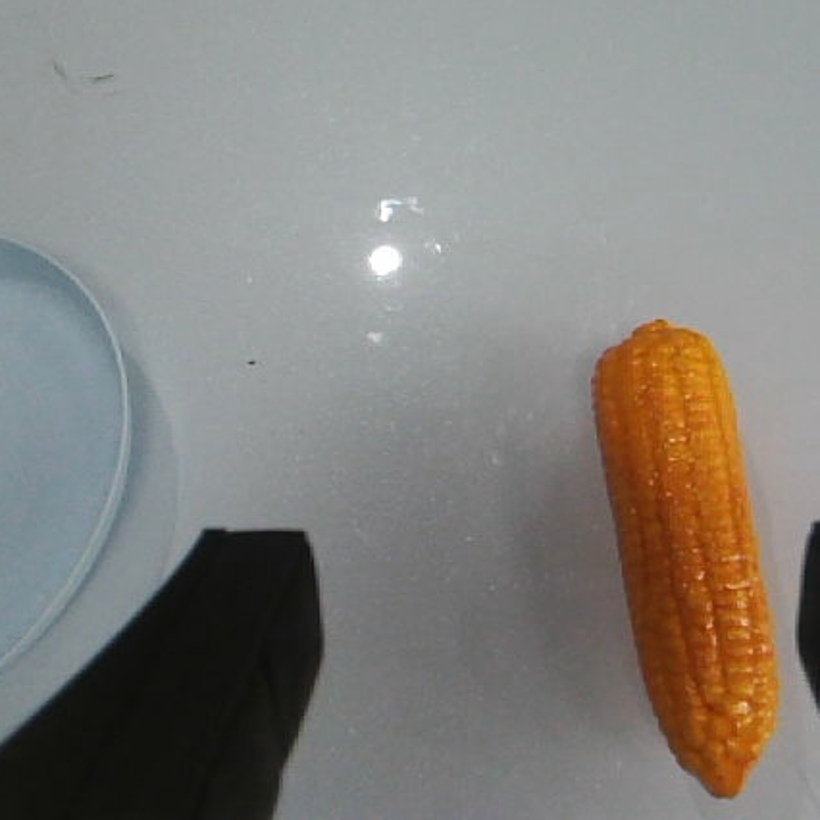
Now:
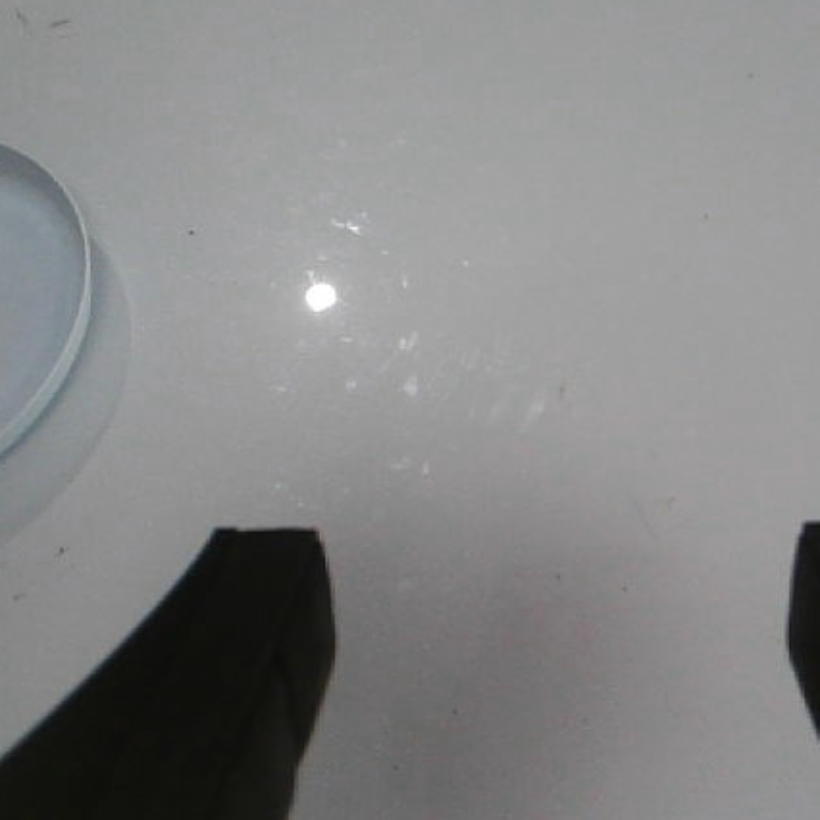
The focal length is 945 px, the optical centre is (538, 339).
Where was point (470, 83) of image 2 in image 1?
[589, 176]
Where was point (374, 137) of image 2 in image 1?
[471, 244]
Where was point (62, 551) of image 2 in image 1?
hidden
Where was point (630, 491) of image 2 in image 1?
[795, 760]
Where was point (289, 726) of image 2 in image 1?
on the gripper
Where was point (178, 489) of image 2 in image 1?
hidden
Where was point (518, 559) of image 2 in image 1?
out of view
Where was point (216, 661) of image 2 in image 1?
on the gripper
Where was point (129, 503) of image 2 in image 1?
hidden
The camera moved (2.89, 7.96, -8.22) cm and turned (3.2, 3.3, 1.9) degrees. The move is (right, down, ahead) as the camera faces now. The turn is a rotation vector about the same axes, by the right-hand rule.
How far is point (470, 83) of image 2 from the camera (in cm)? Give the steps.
In image 1: (589, 176)
Lens distortion: small
With the camera's turn undone = (589, 176) rotated by (-3.2, -3.3, -1.9) degrees = (530, 229)
Parallax in y = 229 - 83 = 146 px
Pixels from centre = 229 - 339 = -110 px
Depth = (focal length * move down - pixels from centre * move ahead) / parallax = (945 * 7.96 - (-110) * (-8.22)) / 146 = (7522.2 - 904.2) / 146 = 6618 / 146 = 45.3 cm
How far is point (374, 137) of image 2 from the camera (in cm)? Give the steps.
In image 1: (471, 244)
Lens distortion: small
With the camera's turn undone = (471, 244) rotated by (-3.2, -3.3, -1.9) degrees = (414, 300)
Parallax in y = 300 - 137 = 163 px
Pixels from centre = 300 - 339 = -39 px
Depth = (focal length * move down - pixels from centre * move ahead) / parallax = (945 * 7.96 - (-39) * (-8.22)) / 163 = (7522.2 - 320.58) / 163 = 7201.62 / 163 = 44.2 cm
